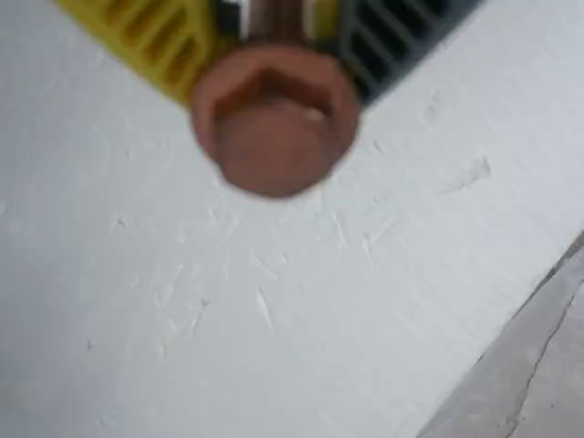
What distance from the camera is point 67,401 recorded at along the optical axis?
285 mm

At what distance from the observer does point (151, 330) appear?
0.286 meters

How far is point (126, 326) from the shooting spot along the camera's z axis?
0.288 metres

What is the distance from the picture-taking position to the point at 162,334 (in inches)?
11.24

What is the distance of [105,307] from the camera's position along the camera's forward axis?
0.289 m

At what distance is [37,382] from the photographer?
0.287 m

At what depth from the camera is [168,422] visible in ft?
0.919

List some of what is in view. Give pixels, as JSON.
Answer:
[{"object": "copper bolt", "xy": [275, 119]}]

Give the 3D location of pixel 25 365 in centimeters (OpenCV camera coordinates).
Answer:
(-18.7, 10.4, 28.9)

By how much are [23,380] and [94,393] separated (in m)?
0.053

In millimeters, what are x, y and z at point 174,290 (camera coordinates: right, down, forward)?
(-81, 51, 287)

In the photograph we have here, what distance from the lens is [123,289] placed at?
289mm
